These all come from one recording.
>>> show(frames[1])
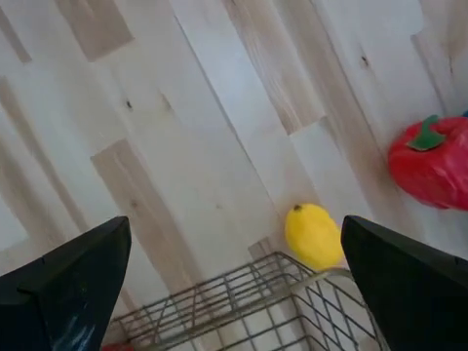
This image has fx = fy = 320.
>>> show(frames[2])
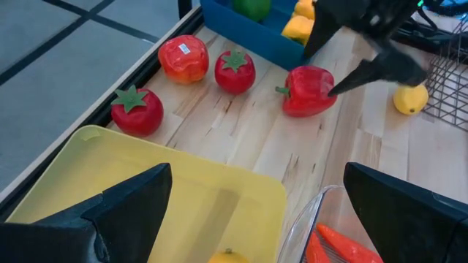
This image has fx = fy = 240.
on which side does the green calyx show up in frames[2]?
Left.
